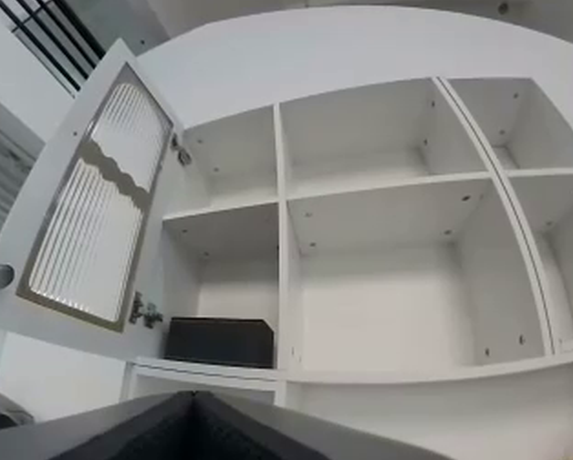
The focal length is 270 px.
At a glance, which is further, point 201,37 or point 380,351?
point 201,37

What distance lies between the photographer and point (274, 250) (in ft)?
2.364

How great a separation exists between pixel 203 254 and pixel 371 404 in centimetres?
55.0

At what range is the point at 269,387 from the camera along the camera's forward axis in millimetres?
371

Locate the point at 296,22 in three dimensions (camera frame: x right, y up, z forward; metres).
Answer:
(0.137, 1.286, 1.576)

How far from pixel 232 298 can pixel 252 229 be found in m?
0.215

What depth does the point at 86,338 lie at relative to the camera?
322 mm

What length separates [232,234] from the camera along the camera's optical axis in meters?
0.647

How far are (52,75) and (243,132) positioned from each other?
1.533 m

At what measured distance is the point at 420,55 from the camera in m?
1.140

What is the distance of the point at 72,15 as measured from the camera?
1514 millimetres

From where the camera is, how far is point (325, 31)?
1420mm

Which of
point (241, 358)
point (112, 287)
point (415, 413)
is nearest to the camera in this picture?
point (112, 287)

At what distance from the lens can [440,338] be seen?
58.5 centimetres

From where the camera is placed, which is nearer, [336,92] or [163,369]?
[163,369]

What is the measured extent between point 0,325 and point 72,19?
8.760ft

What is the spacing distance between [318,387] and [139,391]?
0.384 meters

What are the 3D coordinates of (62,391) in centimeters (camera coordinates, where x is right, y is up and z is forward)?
(-72.6, -56.2, 63.4)

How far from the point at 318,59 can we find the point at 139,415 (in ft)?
4.916

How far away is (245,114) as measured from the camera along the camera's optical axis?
727 mm

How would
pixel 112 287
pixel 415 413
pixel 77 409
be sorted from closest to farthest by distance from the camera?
1. pixel 112 287
2. pixel 415 413
3. pixel 77 409

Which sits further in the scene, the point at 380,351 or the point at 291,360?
the point at 380,351

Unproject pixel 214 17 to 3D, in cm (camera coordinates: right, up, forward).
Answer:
(-93.9, 352.8, 389.1)
